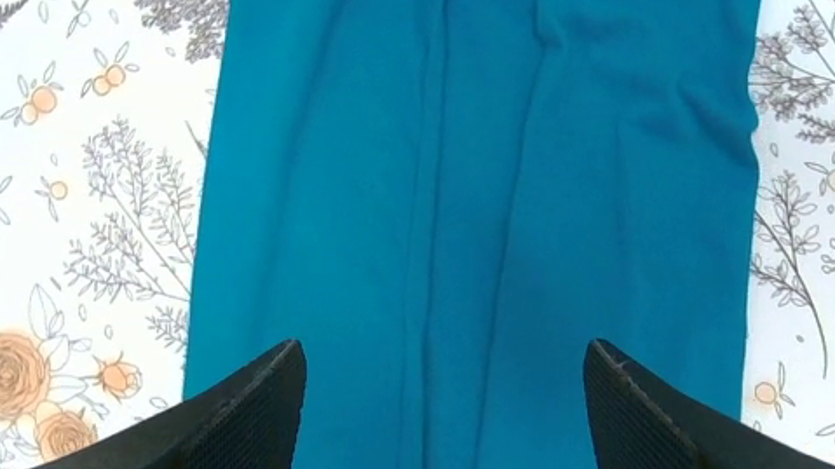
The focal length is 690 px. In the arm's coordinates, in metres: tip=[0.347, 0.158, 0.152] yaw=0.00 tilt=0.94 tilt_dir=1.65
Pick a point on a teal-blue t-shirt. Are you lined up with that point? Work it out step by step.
Teal-blue t-shirt: at (480, 156)
Going straight down, the gripper lands at: (482, 334)
Offset right in the image ≈ 0.000 m
Offset up in the image ≈ 0.074 m
Image right, in the arm's axes = (cos(yaw), sin(yaw)) = (cos(0.00), sin(0.00)) = (1.000, 0.000)
Image up, in the arm's axes = (-sin(yaw), cos(yaw)) = (0.000, 1.000)
Move = offset right × image right + offset up × image up = 0.000 × (1.000, 0.000) + 0.074 × (0.000, 1.000) = (0.000, 0.074) m
New position = tip + move = (0.347, 0.158) + (0.000, 0.074) = (0.347, 0.232) m
Distance to move = √(0.000² + 0.074²) = 0.074 m
Lined up (within 0.02 m)? 0.074 ≥ 0.02, so no
